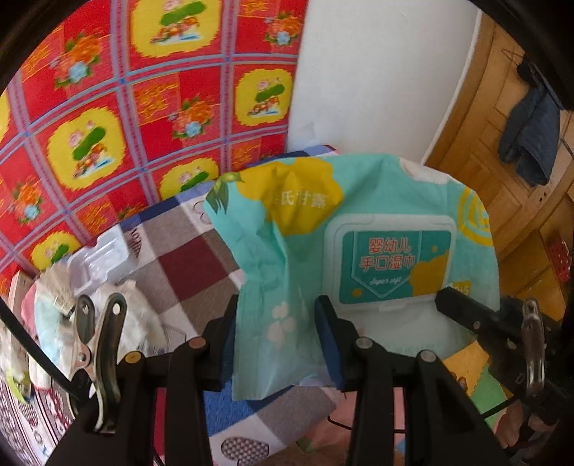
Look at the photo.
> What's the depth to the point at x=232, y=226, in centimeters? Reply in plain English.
Measured from the camera, the point at x=232, y=226 is 9.3 centimeters away.
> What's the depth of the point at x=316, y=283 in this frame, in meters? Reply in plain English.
The point at x=316, y=283 has a depth from the camera of 0.106 meters.
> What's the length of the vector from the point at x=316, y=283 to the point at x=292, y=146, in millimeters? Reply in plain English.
The point at x=316, y=283 and the point at x=292, y=146 sit about 420 millimeters from each other.
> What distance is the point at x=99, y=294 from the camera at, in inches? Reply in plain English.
The camera is separated from the point at x=99, y=294 by 7.2 inches.
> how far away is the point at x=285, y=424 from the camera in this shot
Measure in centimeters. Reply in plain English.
In camera coordinates, the point at x=285, y=424 has a depth of 17.7 centimeters.
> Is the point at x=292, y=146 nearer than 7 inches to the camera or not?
No
